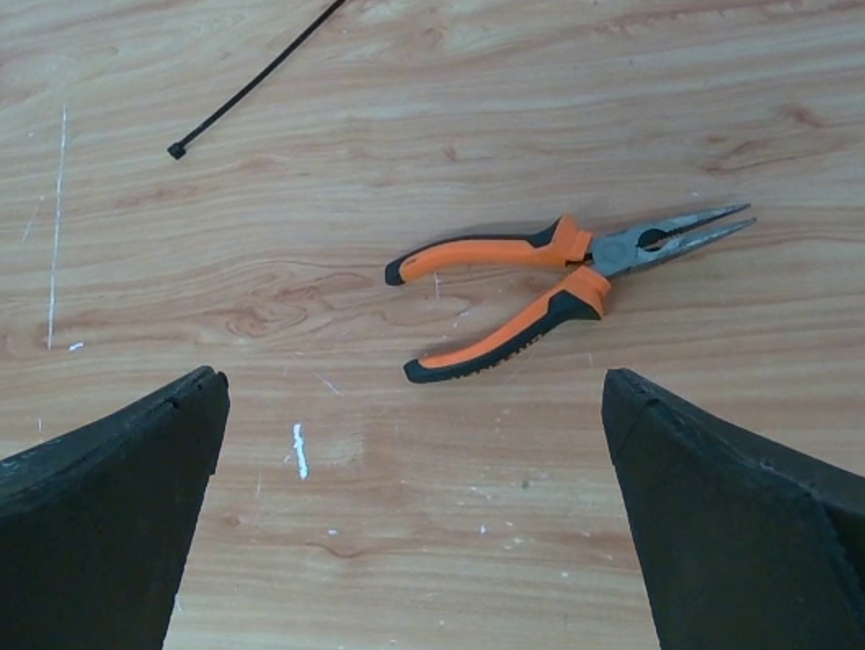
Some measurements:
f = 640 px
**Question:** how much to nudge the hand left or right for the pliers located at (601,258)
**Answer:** Maybe 9 cm right.

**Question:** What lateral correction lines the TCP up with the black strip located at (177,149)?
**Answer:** Probably 14 cm left.

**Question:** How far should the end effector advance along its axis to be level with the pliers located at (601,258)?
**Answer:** It's 11 cm.

